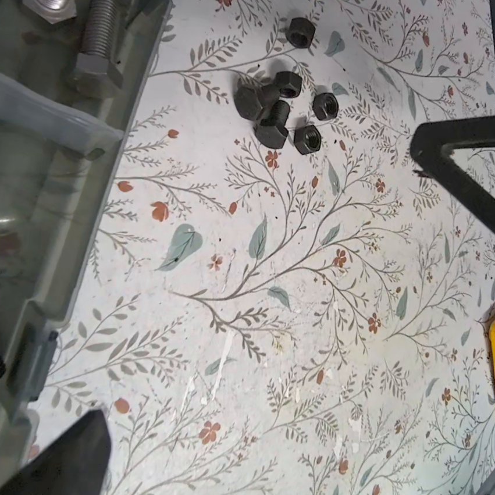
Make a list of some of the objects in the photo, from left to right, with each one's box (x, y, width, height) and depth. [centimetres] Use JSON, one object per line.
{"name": "black nut", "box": [234, 82, 46, 40], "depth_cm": 27.3}
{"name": "black bolt", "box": [255, 100, 35, 49], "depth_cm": 28.5}
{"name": "black nut", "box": [271, 70, 31, 28], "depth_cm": 29.4}
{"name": "black nut", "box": [287, 17, 29, 32], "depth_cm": 31.0}
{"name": "black nut", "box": [293, 125, 29, 30], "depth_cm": 32.8}
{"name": "black nut", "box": [312, 92, 27, 28], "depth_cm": 34.3}

